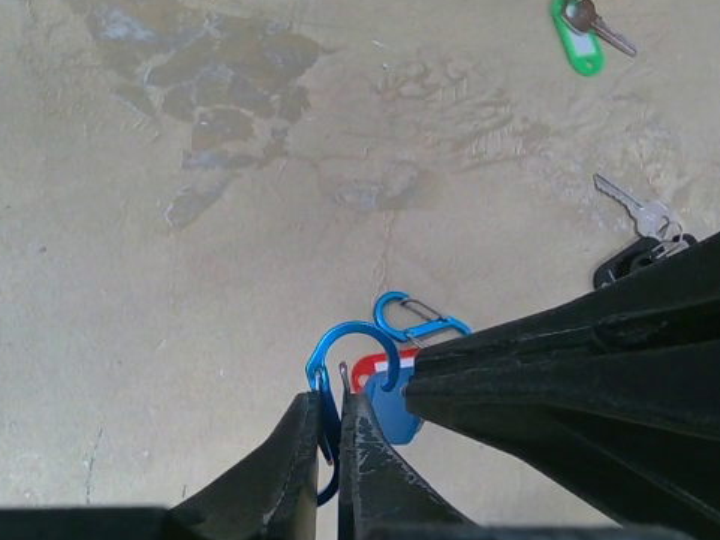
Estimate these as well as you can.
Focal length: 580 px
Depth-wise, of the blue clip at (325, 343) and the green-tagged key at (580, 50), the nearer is the blue clip.
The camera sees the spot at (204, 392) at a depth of 25 cm.
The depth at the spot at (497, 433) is 12 cm.
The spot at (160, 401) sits 24 cm from the camera.
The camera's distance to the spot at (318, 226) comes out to 27 cm.
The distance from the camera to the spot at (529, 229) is 30 cm.
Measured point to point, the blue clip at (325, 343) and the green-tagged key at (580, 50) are 26 cm apart.
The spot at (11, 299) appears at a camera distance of 24 cm.
